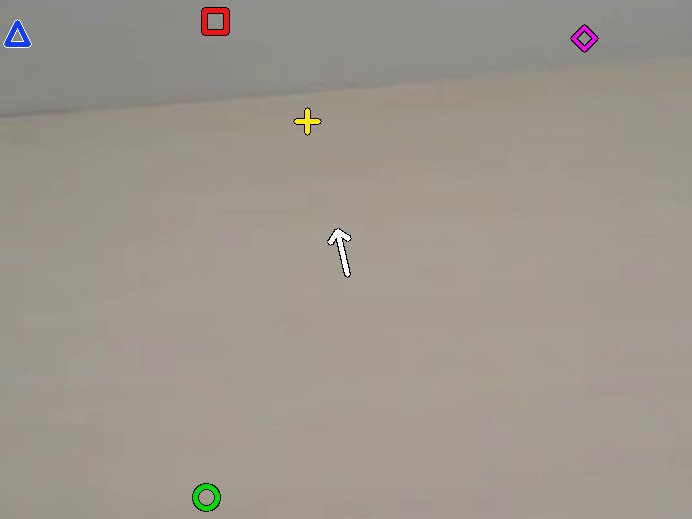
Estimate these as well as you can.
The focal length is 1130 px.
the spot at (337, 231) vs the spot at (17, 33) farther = The spot at (17, 33)
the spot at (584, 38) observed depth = 659 millimeters
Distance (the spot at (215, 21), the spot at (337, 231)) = 183 millimeters
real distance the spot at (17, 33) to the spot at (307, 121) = 177 millimeters
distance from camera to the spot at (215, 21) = 652 millimeters
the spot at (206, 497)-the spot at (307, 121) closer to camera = The spot at (206, 497)
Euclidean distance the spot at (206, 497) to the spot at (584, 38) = 385 millimeters
